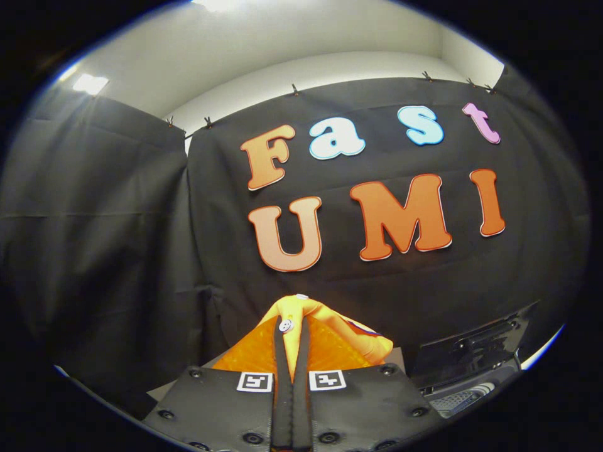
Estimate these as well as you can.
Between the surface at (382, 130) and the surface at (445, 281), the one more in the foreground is the surface at (445, 281).
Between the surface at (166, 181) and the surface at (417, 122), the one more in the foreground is the surface at (417, 122).
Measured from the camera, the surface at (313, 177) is 80.4 cm away.
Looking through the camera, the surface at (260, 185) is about 87.0 cm away.
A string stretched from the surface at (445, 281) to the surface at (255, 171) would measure 98.2 cm.
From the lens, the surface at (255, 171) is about 88.4 cm away.
